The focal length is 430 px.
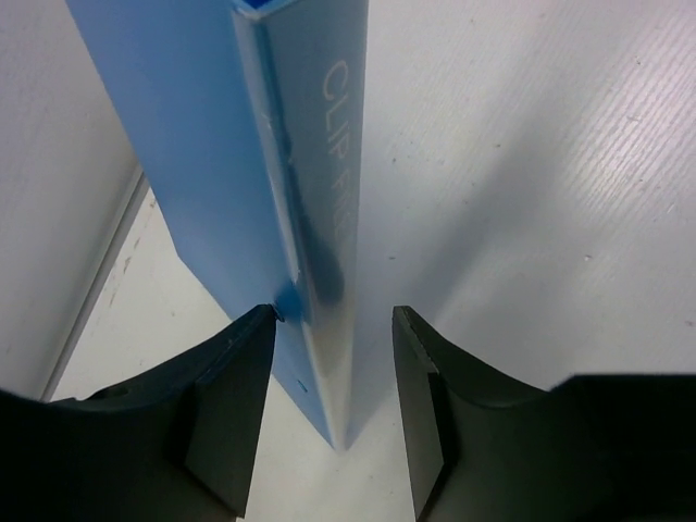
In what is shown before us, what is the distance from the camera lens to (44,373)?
1.652 feet

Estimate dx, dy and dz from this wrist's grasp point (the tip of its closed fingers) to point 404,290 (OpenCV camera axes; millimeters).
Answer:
(44, 1, 159)

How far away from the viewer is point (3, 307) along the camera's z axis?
0.44 meters

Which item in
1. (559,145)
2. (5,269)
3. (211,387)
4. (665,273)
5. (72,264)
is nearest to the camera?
(211,387)

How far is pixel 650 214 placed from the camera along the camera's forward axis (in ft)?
0.81

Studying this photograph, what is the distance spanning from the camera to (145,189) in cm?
43.6

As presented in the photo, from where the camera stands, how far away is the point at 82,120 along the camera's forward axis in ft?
1.33

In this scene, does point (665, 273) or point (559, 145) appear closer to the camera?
point (665, 273)

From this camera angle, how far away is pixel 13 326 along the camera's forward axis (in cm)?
46.3

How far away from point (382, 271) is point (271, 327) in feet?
0.59

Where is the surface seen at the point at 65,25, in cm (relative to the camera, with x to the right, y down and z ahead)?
(-24.2, -20.4, 35.6)

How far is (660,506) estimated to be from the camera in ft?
0.09

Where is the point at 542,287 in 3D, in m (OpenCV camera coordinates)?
(0.122, 0.013, 0.271)

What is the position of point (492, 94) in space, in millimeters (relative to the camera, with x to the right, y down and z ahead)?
(96, -118, 288)

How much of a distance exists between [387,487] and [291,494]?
0.275 ft

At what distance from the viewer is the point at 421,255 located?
0.30 metres

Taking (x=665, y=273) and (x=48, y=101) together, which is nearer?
(x=665, y=273)

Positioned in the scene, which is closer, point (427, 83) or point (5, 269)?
point (427, 83)

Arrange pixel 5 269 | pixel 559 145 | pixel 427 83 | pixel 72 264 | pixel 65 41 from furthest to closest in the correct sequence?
1. pixel 72 264
2. pixel 5 269
3. pixel 65 41
4. pixel 427 83
5. pixel 559 145

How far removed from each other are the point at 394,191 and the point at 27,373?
1.618 feet

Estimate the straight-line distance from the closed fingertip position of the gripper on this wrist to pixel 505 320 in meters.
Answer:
0.17

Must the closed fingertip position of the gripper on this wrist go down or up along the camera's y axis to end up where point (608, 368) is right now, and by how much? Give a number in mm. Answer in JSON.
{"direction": "down", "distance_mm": 45}

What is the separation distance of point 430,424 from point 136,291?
1.331ft

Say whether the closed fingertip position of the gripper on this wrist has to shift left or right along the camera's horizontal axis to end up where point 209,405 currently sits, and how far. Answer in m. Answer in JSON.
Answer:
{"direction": "left", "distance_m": 0.022}

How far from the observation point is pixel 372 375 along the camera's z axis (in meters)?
0.32

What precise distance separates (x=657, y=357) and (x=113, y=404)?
28.3cm

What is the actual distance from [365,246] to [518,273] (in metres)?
0.11
